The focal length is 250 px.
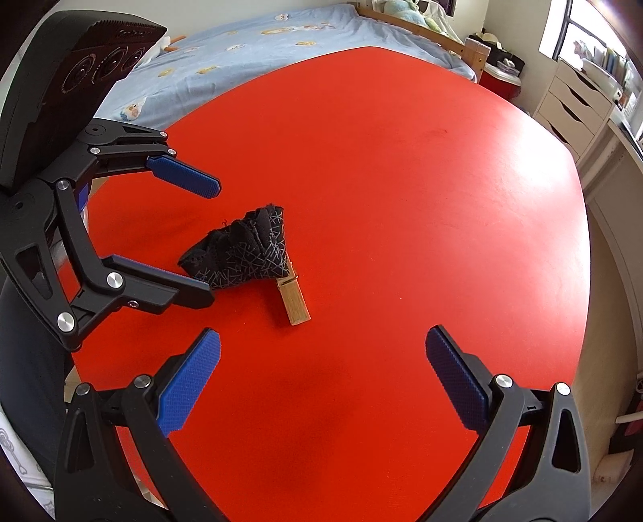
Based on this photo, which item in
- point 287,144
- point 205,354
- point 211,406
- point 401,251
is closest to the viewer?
point 205,354

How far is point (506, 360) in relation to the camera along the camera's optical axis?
0.125m

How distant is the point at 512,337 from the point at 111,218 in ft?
1.220

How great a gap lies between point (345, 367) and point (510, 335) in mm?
121

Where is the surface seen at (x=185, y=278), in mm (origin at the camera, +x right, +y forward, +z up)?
(-61, 100, -8)

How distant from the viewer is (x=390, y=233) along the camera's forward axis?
0.560ft

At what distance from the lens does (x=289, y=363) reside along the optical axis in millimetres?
132

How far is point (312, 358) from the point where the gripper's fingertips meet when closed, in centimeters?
2.1

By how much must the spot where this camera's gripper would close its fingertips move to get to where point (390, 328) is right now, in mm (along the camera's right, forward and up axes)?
(40, 12, -4)

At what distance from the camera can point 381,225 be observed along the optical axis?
173 millimetres

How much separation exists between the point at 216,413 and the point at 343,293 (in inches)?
4.31

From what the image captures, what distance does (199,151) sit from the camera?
220 millimetres

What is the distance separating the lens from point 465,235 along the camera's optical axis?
17.0 cm

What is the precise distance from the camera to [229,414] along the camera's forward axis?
0.117m

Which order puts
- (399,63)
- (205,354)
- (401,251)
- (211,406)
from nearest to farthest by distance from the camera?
(205,354) → (211,406) → (401,251) → (399,63)

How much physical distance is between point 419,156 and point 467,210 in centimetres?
7.1

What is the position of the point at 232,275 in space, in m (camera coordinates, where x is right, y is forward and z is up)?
(-0.050, 0.133, -0.008)

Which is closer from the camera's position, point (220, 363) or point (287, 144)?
point (220, 363)

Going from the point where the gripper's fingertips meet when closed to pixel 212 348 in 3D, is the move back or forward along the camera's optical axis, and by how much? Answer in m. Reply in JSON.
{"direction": "back", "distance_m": 0.028}

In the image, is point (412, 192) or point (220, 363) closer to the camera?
point (220, 363)

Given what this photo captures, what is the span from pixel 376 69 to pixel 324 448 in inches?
19.19

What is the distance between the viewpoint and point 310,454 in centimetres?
10.7

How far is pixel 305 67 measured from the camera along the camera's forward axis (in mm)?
321

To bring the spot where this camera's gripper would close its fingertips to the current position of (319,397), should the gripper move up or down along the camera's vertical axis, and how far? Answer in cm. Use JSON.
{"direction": "down", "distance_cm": 4.0}

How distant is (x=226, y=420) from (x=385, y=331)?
11.0cm

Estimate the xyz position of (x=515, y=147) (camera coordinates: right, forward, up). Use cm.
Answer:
(26.4, 23.4, 15.4)

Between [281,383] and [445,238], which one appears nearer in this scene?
[281,383]
